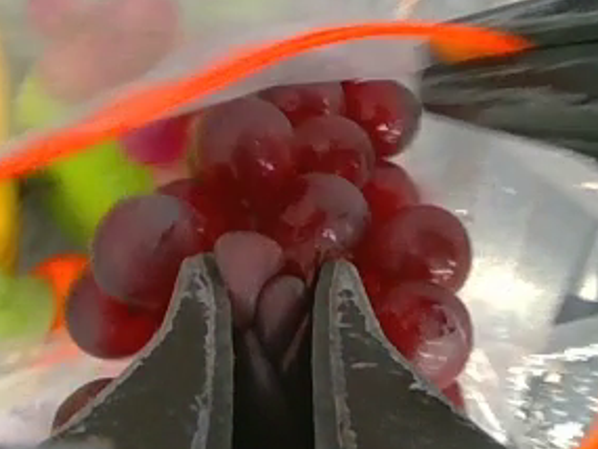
Tell me which of pixel (x=492, y=223) and pixel (x=30, y=202) is more distant from the lens. pixel (x=492, y=223)
What's the depth of pixel (x=275, y=227) in this frame? roughly 15.2 centimetres
What's the z-distance of pixel (x=508, y=225) from the camera? roughly 38.6 centimetres
What depth would a depth sensor at the camera report for pixel (x=38, y=210)? roughly 28.5 centimetres
